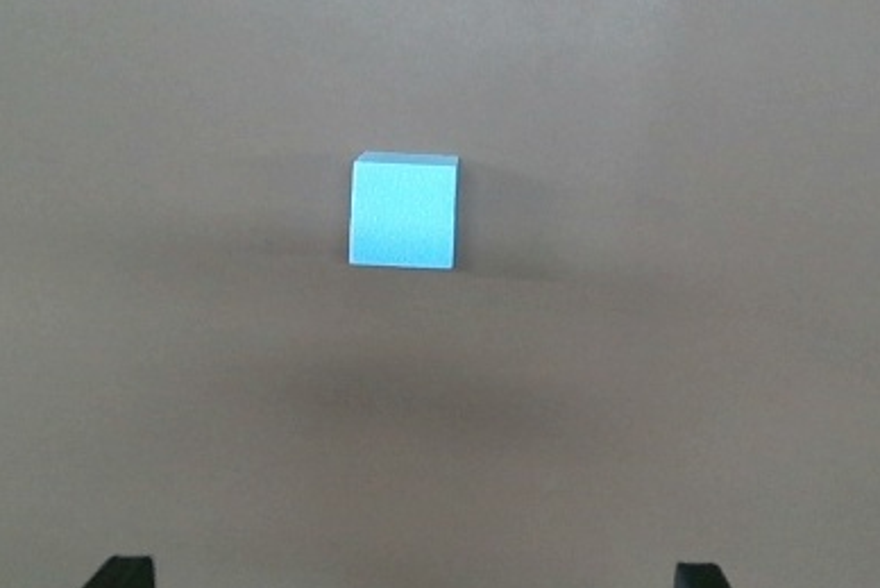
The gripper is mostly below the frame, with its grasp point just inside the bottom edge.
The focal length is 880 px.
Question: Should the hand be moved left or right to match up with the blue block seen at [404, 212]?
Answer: left

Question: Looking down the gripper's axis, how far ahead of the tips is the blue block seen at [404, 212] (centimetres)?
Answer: 36.2 centimetres

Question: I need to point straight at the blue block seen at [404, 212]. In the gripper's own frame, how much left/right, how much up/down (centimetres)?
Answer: left 3.1 centimetres, up 5.1 centimetres

